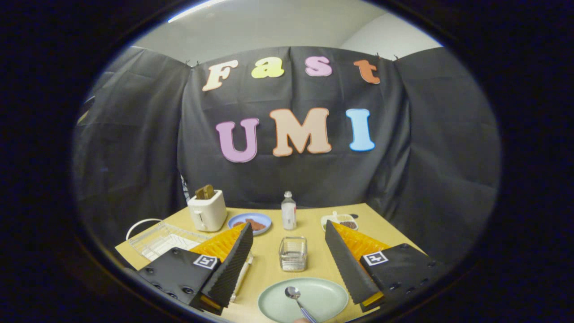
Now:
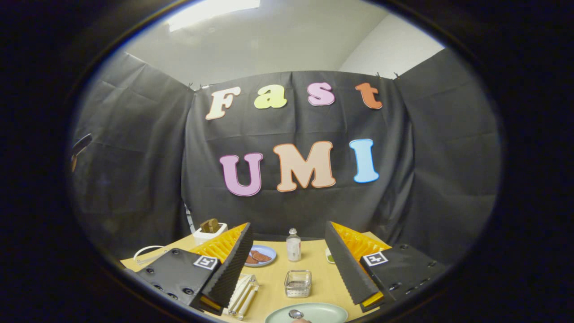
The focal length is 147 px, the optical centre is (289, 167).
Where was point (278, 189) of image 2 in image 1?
[273, 153]
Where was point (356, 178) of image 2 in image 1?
[352, 146]
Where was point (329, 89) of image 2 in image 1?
[327, 62]
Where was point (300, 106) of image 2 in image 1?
[297, 76]
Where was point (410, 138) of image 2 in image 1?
[408, 115]
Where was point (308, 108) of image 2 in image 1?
[306, 78]
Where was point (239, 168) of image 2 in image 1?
[235, 133]
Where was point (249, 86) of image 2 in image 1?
[246, 59]
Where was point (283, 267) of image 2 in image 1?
[277, 235]
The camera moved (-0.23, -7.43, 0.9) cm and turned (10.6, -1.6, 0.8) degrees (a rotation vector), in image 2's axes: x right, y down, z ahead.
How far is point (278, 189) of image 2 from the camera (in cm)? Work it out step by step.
Same point in image 1: (273, 153)
Lens distortion: small
With the camera's turn undone = (273, 153) rotated by (-10.6, 1.6, -0.8) degrees = (277, 180)
Shift in y = 180 − 189 = -9 px, too small to triangulate
Estimated depth ≈ 85.6 cm
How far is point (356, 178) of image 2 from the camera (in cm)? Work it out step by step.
Same point in image 1: (352, 146)
Lens distortion: small
With the camera's turn undone = (352, 146) rotated by (-10.6, 1.6, -0.8) degrees = (356, 172)
Shift in y = 172 − 178 = -6 px, too small to triangulate
Estimated depth ≈ 82.6 cm
